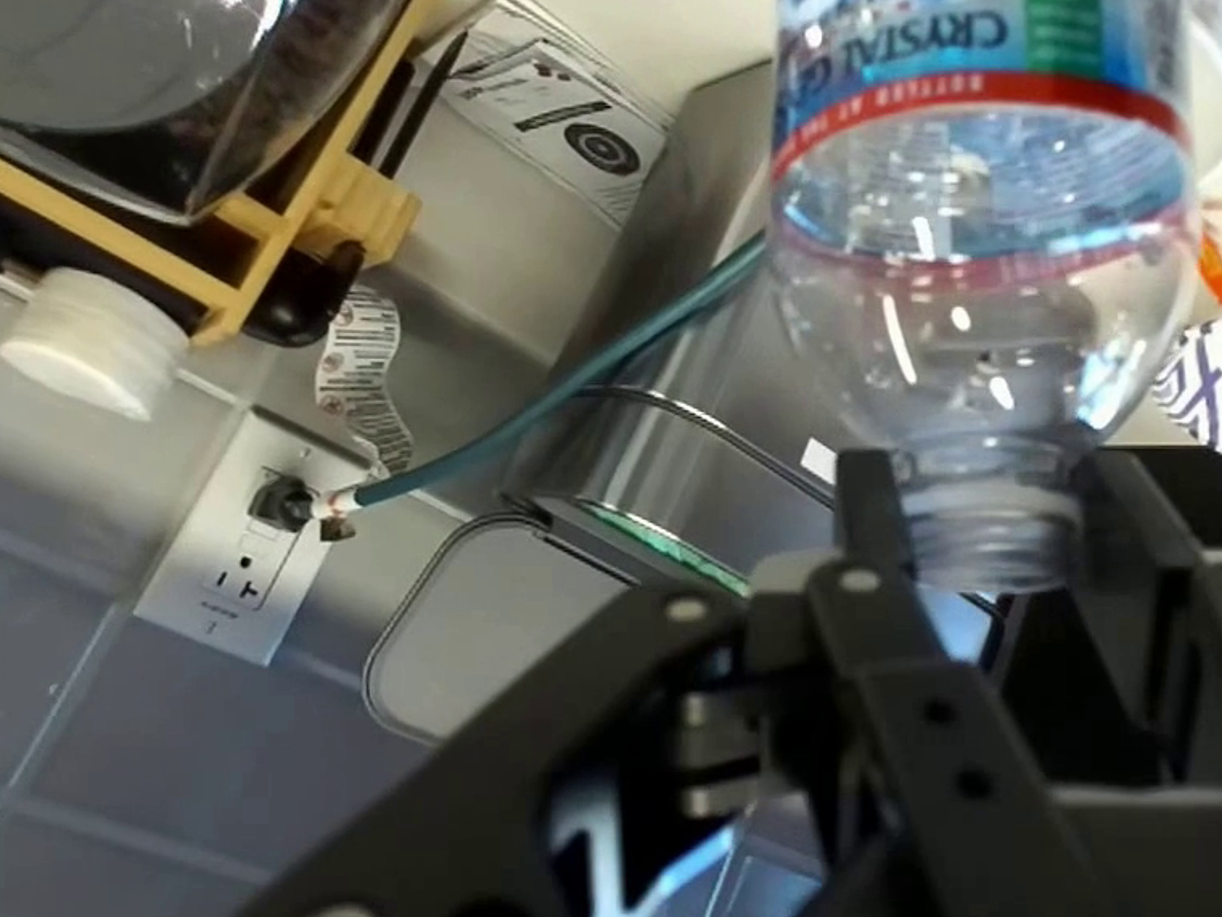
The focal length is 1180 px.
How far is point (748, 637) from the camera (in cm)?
12.4
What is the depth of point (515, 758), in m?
0.097
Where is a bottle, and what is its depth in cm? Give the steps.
Position in the image: (983, 155)
Edges: (774, 207), (1197, 207)
Span in pixels = 1197 - 774 = 423 px
Real span ≈ 5.9 cm
Depth = focal length · real span / span in pixels = 1180 · 5.9 / 423 = 16.5 cm
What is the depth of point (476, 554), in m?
0.516
